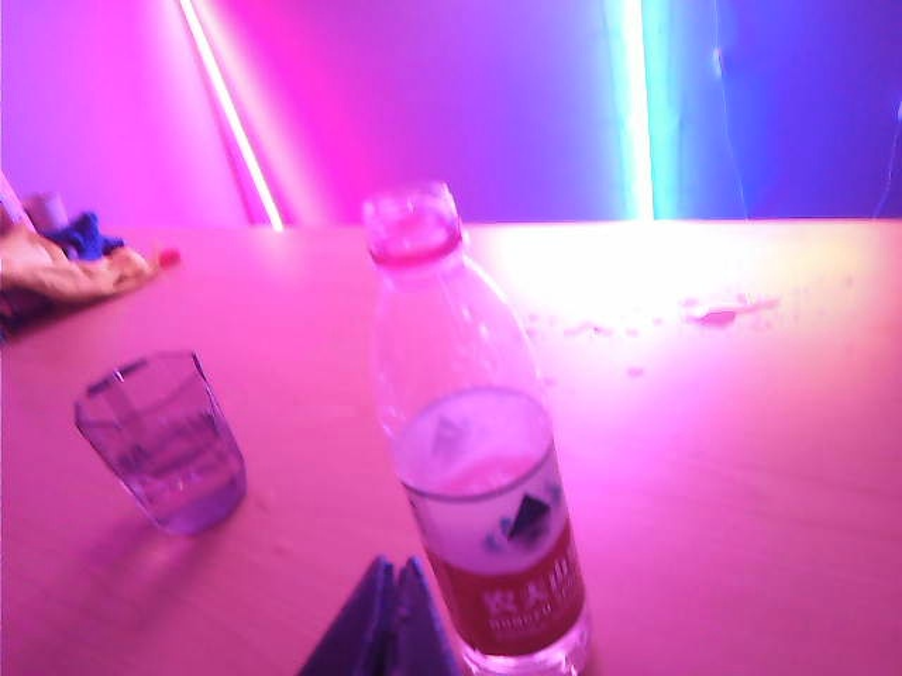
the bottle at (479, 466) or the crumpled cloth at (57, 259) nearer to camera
Looking at the bottle at (479, 466) and the crumpled cloth at (57, 259), the camera sits closer to the bottle.
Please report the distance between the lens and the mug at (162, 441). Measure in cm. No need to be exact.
In camera coordinates, the mug at (162, 441) has a depth of 40 cm.
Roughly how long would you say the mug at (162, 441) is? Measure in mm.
A ruler laid along the mug at (162, 441) would read about 123 mm.
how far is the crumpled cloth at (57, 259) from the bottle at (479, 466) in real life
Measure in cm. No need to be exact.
The direct distance between the bottle at (479, 466) and the crumpled cloth at (57, 259) works out to 92 cm.
